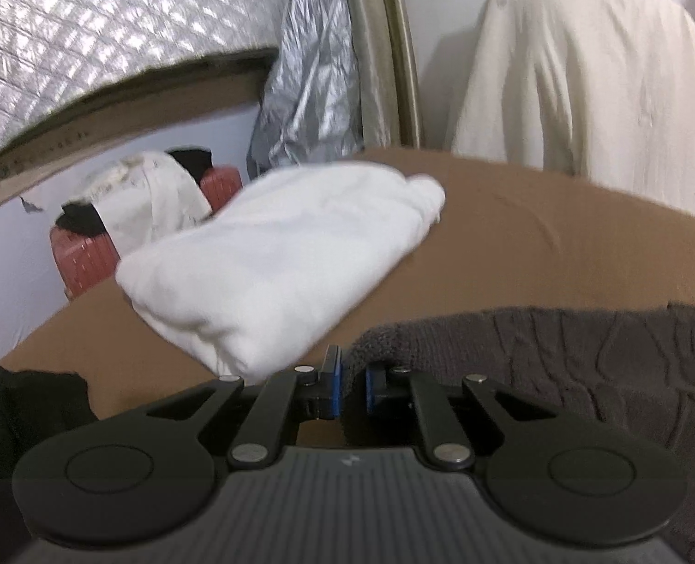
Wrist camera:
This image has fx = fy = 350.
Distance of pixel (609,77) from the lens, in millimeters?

555

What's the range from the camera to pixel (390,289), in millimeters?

380

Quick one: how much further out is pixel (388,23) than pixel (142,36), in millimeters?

481

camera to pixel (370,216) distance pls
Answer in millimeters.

412

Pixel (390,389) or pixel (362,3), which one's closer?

pixel (390,389)

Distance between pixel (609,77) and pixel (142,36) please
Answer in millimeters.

1124

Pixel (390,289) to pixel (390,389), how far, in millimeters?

279

